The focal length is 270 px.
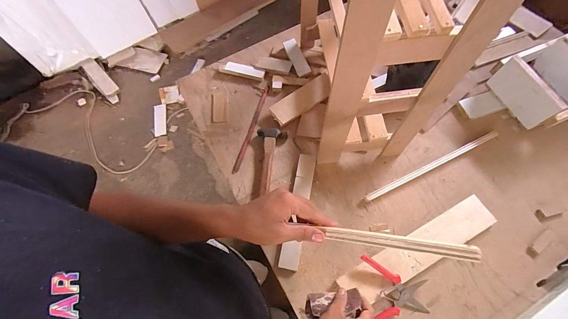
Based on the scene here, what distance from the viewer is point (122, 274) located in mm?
275

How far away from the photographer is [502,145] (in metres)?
0.766

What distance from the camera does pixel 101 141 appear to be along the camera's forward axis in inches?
68.57

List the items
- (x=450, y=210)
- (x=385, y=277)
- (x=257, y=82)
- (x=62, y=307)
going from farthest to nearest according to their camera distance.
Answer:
(x=257, y=82) > (x=450, y=210) > (x=385, y=277) > (x=62, y=307)

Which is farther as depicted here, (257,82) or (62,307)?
(257,82)

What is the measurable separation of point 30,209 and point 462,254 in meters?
0.434

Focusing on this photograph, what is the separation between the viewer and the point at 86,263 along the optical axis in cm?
24.1

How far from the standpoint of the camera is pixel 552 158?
744mm

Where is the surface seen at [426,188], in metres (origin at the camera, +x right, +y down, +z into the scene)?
(0.376, 0.076, 0.724)

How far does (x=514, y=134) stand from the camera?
77.9 centimetres

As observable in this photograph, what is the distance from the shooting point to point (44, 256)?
20.9 cm

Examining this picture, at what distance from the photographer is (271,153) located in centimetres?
76.6

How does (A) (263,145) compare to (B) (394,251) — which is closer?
(B) (394,251)

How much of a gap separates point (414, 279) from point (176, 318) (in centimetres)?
53.3

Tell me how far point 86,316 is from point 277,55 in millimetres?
880

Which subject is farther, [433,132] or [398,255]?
[433,132]

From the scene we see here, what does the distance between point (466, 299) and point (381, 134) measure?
0.418m

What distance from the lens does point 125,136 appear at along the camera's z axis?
5.683ft

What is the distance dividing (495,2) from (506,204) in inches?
21.72

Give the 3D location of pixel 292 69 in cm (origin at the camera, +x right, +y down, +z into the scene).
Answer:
(2.9, -29.3, 89.2)

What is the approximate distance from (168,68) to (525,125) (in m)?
1.954

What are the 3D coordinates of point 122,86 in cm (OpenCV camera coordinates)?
(-113.3, -51.4, 191.5)

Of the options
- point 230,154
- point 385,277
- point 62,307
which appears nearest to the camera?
point 62,307
